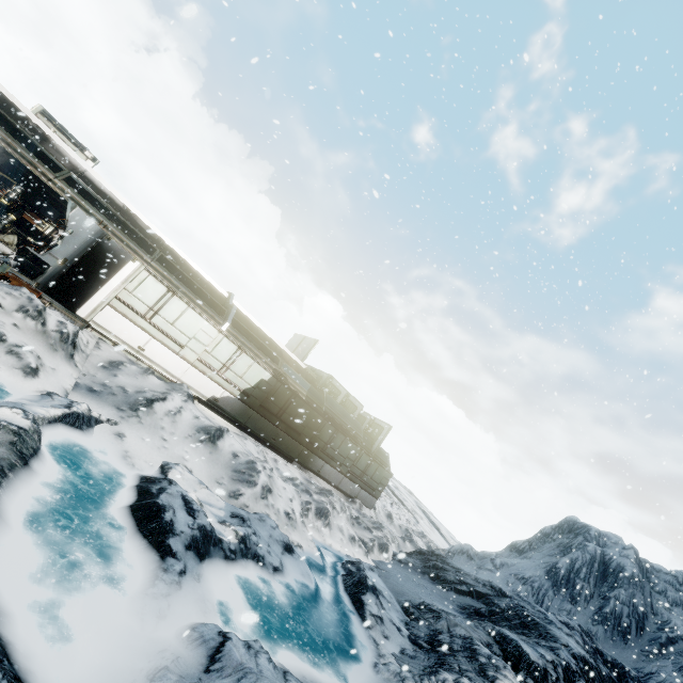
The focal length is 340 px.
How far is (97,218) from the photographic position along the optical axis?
11797 millimetres

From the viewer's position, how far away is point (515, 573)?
27.5m

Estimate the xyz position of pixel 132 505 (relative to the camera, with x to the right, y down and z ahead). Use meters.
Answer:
(-3.47, 2.73, 5.68)

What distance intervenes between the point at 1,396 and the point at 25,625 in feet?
16.6

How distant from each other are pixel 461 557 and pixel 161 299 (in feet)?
101

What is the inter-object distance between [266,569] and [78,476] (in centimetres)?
400

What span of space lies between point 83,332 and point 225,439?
19.0 ft

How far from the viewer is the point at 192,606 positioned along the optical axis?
4695 mm

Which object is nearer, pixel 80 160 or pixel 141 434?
pixel 141 434

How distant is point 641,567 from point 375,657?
32.7 m

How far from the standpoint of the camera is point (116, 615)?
388cm

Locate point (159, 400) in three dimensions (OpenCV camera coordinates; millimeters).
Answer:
(-5274, 1717, 9898)

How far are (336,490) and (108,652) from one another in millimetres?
17579

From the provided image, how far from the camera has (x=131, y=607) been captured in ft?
13.3

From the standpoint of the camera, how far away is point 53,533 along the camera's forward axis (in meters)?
4.53

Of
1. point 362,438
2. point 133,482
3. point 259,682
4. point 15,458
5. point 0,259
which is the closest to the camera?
point 259,682

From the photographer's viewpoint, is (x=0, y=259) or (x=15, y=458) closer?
(x=15, y=458)

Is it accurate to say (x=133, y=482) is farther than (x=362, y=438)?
No

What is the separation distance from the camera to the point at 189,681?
137 inches

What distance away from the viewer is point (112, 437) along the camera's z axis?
766cm

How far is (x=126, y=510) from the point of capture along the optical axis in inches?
219

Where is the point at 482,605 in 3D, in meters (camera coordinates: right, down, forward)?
(6.14, 11.47, 14.84)

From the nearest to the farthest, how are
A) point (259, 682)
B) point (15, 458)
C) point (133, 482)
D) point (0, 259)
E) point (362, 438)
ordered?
point (259, 682) → point (15, 458) → point (133, 482) → point (0, 259) → point (362, 438)
